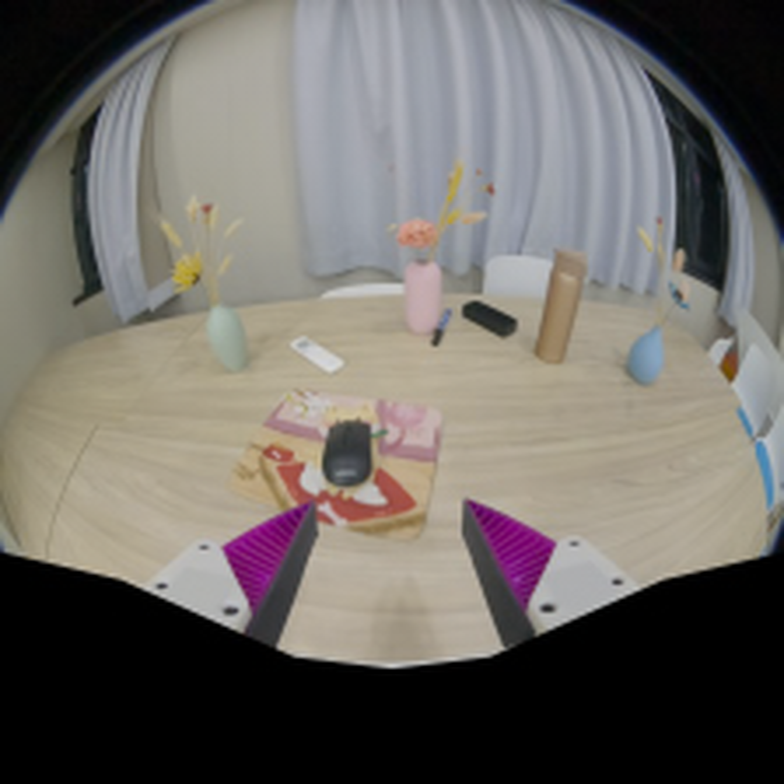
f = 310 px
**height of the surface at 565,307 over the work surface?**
approx. 0.120 m

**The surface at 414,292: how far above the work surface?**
approx. 0.097 m

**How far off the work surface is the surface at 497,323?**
approx. 0.026 m

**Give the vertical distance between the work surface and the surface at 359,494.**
approx. 0.000 m

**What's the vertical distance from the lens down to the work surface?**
approx. 0.319 m

